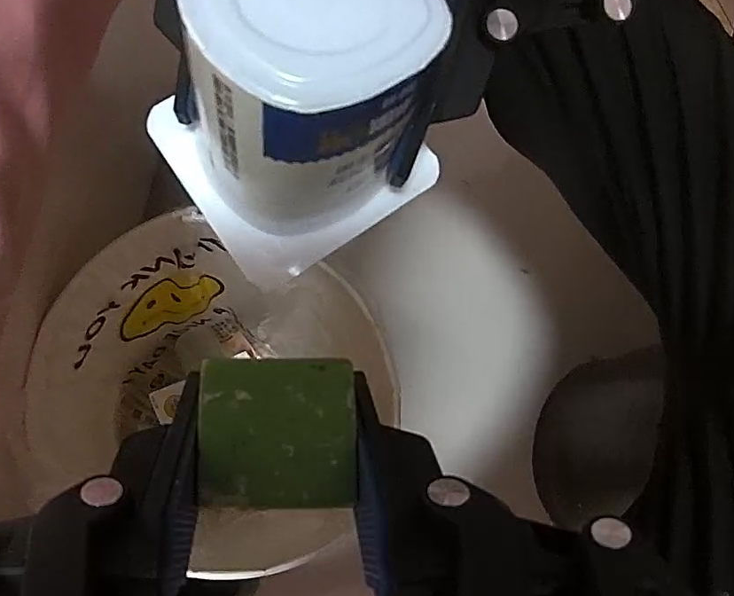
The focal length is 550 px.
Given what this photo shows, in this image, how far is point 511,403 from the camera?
0.698m

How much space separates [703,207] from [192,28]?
1.046ft

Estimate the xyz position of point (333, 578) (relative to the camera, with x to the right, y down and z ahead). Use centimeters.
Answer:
(-2.8, 32.9, 57.6)

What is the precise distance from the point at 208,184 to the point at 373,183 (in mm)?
42

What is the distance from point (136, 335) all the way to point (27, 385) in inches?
7.13

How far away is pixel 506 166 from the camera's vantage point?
2.648 ft

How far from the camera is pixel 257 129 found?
8.7 cm

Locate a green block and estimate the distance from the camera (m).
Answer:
(276,431), 0.095 m

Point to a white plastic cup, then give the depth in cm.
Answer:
(311,58), 8.0 cm

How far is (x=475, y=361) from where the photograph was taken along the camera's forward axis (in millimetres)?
701

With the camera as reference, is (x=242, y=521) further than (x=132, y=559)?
Yes

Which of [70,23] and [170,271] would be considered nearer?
[70,23]

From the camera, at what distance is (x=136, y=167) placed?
53.3cm

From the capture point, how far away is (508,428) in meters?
0.687

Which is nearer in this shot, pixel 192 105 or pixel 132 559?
pixel 132 559

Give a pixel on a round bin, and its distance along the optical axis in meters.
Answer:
[89,342], 0.389 meters

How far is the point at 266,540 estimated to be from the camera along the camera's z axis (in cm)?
35.2

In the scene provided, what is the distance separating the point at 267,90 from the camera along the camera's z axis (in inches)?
3.07

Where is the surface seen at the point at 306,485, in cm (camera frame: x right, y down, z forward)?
(-1.0, 3.4, 9.3)

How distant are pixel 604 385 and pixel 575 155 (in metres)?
0.378
